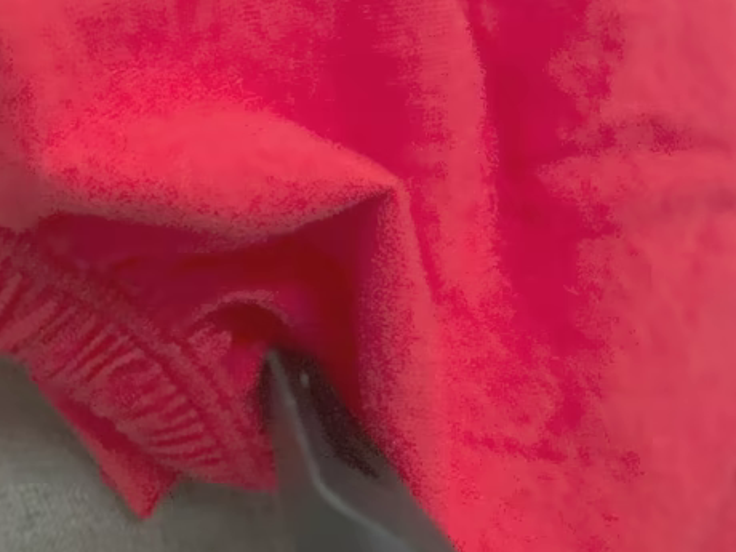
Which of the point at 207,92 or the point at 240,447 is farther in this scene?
the point at 240,447

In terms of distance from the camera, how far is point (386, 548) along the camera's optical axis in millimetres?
76

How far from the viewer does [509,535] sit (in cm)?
11.0

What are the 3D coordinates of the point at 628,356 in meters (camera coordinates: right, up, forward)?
(0.032, -0.011, 0.114)

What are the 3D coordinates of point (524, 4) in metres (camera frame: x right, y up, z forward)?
(0.019, 0.035, 0.112)

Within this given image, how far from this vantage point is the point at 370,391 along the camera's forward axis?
10.0cm

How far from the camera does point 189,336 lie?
3.88 inches

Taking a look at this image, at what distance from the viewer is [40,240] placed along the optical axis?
0.277ft

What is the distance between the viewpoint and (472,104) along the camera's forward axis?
0.351 ft

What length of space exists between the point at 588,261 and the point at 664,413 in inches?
0.86

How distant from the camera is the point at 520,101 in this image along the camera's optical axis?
0.375 feet

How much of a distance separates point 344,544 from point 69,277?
44mm

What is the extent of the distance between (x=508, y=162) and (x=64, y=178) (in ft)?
0.21

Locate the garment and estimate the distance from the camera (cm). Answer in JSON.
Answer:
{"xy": [319, 88], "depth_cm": 9.4}

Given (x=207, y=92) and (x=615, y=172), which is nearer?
(x=207, y=92)

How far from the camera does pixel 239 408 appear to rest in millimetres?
106

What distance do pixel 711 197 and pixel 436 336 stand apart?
0.04m

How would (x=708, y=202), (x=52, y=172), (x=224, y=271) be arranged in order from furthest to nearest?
(x=708, y=202)
(x=224, y=271)
(x=52, y=172)
